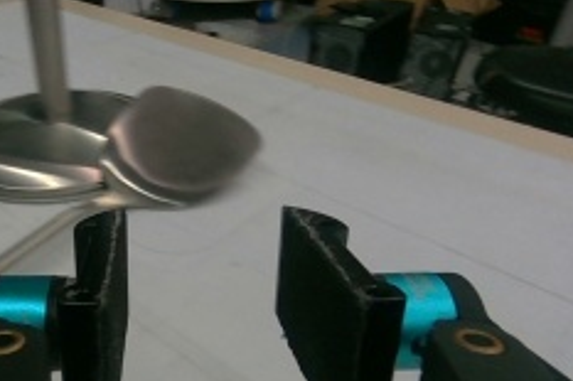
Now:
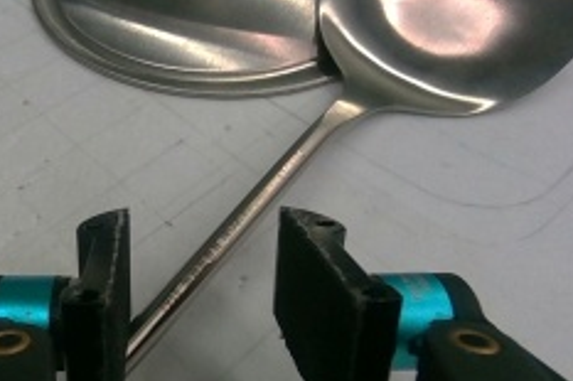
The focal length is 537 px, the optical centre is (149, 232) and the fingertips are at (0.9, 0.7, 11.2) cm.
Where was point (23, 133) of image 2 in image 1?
out of view
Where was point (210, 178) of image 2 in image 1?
[22, 246]
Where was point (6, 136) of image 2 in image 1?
out of view
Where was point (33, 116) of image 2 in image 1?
out of view
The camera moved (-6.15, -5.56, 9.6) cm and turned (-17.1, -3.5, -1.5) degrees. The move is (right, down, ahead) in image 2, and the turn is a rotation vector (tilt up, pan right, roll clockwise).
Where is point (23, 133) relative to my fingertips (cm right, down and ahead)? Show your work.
In image 1: out of view, so can't triangulate
Depth ≈ 16.2 cm
Right of the camera = (x − centre x) × depth / focal length = (23 − 149) × 16.2 / 537 = -3.8 cm
Down from the camera = (y − centre y) × depth / focal length = (133 − 232) × 16.2 / 537 = -3.0 cm
Offset = (right, down, depth) − fingertips = (-3.8, -3.0, 16.2) − (0.9, 0.7, 11.2) = (-4.7, -3.7, 5.0) cm
Would closing now pinch that exact spot? no
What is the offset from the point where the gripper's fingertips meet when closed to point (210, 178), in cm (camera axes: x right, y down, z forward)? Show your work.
In image 1: (22, 246)
Lens distortion: small
Corrected for the turn = (22, 246) rotated by (17.1, 3.5, 1.5) degrees = (54, 80)
Parallax in x = 54 − 210 = -156 px
Pixels from centre = 54 − 149 = -95 px
Depth = (focal length × move right − pixels from centre × move ahead) / parallax = (537 × (-6.15) − (-95) × 9.6) / (-156) = (-3302.55 − (-912)) / (-156) = -2390.55 / (-156) = 15.3 cm
Right of the camera = (x − centre x) × depth / focal length = (210 − 149) × 15.3 / 537 = 1.7 cm
Down from the camera = (y − centre y) × depth / focal length = (178 − 232) × 15.3 / 537 = -1.5 cm
Offset = (right, down, depth) − fingertips = (1.7, -1.5, 15.3) − (0.9, 0.7, 11.2) = (0.8, -2.2, 4.1) cm
Would closing now pinch that exact spot? no
